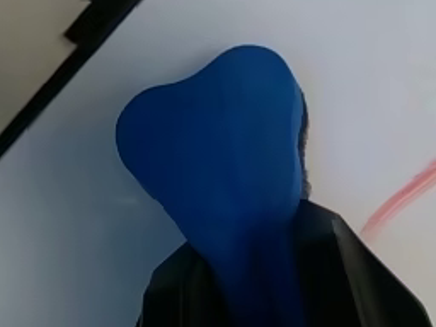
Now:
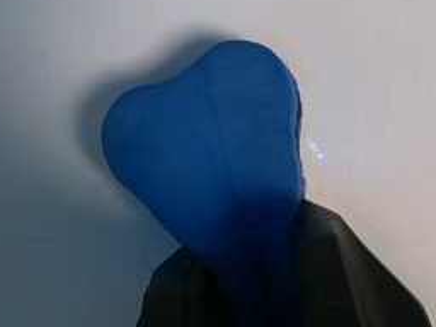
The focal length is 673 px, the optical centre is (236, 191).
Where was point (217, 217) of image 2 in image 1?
moved
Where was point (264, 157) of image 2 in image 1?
moved
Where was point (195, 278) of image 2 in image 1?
on the gripper
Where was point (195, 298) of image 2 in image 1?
on the gripper
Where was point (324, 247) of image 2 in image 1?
on the gripper
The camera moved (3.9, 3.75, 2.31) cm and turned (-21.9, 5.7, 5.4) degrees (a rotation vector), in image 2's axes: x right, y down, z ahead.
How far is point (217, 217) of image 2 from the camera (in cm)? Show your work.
In image 1: it moved, so can't triangulate
Depth ≈ 12.1 cm
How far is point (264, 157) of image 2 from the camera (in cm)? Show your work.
In image 1: it moved, so can't triangulate
Depth ≈ 11.9 cm
